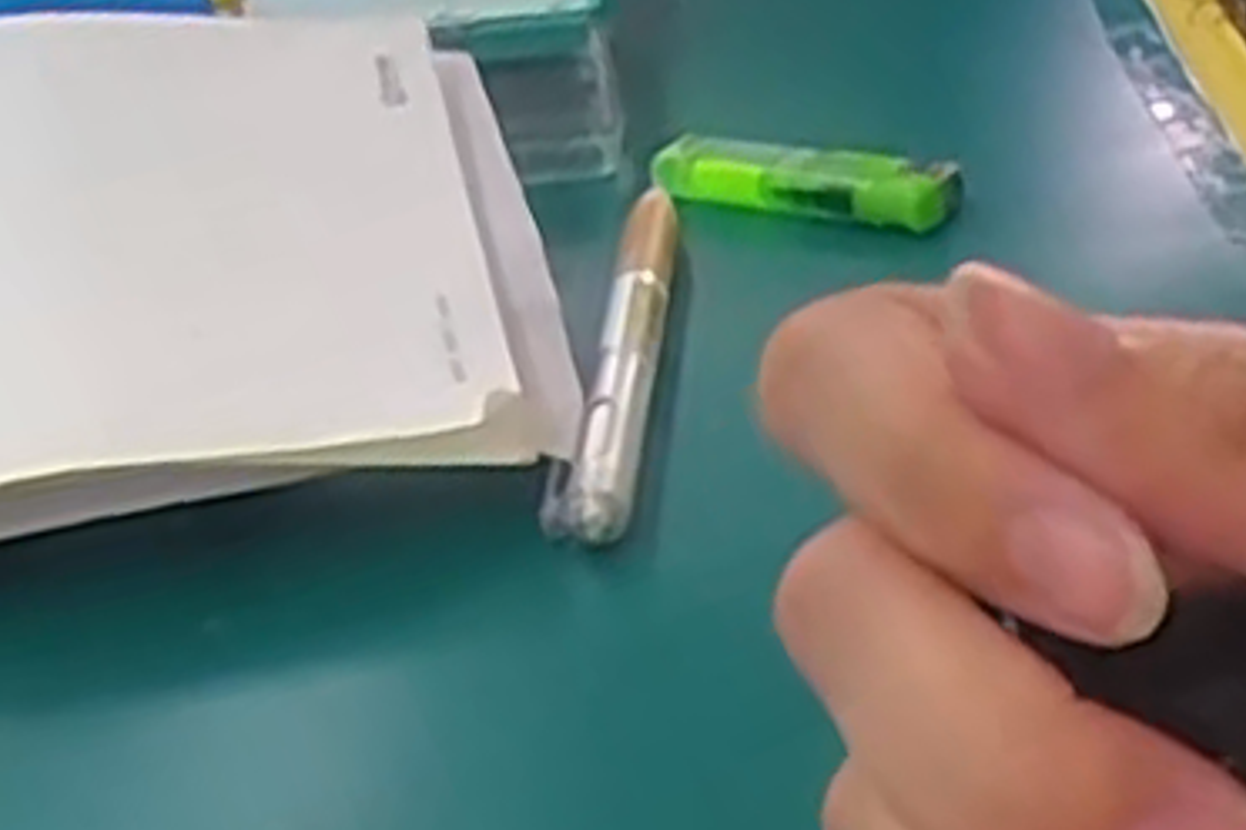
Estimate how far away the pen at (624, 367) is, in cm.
36.9
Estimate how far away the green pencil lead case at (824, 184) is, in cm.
41.7
